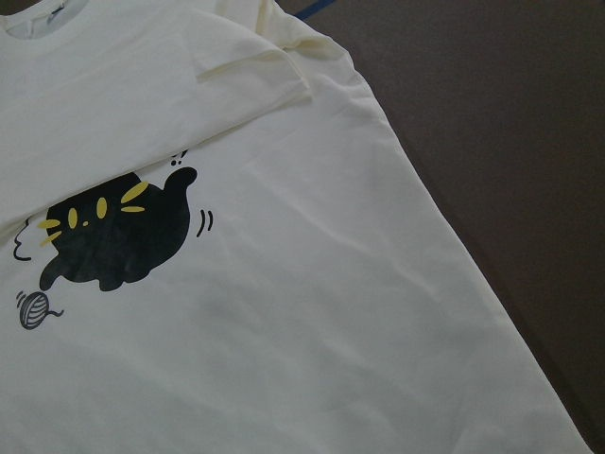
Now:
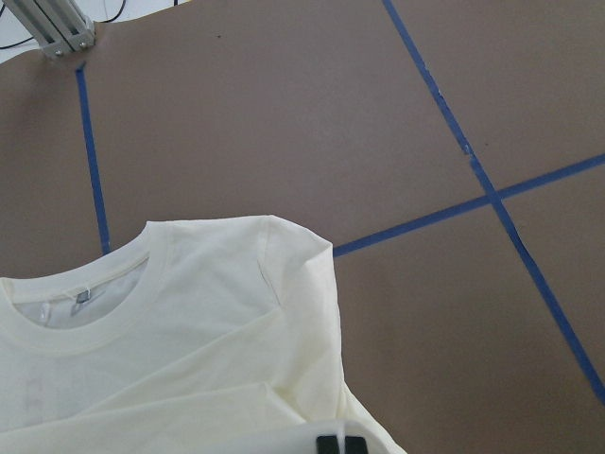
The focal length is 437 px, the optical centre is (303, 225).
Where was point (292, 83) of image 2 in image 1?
out of view
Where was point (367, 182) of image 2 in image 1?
out of view
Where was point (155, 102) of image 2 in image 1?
out of view
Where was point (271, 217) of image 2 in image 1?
out of view
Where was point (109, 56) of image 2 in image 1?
out of view
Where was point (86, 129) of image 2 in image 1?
out of view
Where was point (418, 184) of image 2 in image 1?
out of view
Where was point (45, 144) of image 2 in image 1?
out of view
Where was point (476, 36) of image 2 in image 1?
out of view
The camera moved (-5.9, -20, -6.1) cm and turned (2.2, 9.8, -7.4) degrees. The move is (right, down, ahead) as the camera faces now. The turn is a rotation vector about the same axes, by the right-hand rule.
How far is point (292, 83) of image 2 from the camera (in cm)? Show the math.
Same point in image 1: out of view, so can't triangulate
Estimated depth ≈ 51.8 cm
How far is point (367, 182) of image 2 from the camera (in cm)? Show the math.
Same point in image 1: out of view, so can't triangulate
Estimated depth ≈ 46.0 cm
